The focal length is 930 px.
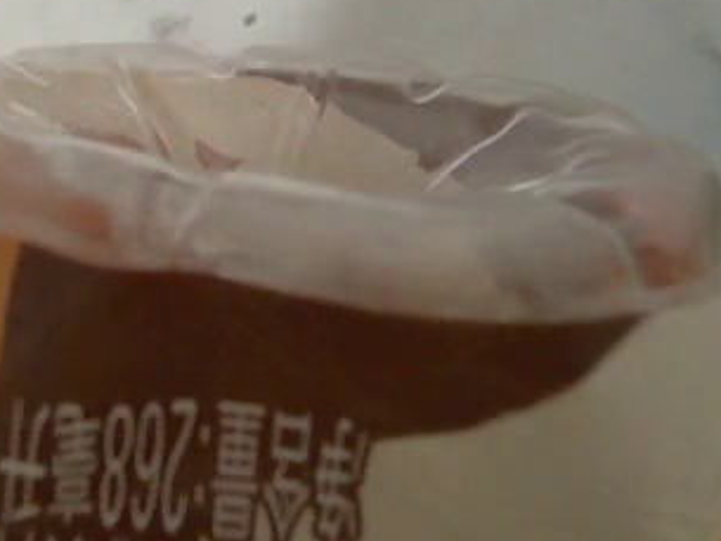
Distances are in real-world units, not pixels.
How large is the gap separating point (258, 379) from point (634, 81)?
0.403 ft

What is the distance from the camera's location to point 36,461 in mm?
51

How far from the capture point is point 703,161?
0.543 feet

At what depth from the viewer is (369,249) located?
2.22 inches

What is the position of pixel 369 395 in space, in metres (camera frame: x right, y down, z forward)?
(0.000, 0.007, 0.054)

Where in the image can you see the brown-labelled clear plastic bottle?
(280, 431)

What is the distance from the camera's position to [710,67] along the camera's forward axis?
165 millimetres

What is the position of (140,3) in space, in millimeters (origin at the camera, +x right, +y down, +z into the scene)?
(-29, -35, 118)

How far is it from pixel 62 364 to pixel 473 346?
0.024m

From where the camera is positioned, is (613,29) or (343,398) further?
(613,29)

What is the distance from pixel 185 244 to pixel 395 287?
0.49 inches

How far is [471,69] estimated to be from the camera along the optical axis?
0.470 feet

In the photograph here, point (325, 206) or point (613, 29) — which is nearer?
point (325, 206)

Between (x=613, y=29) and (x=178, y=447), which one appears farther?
(x=613, y=29)

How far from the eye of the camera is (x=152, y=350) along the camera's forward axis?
0.171ft

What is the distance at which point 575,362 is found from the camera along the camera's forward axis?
0.057m

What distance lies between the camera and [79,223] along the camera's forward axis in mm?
54
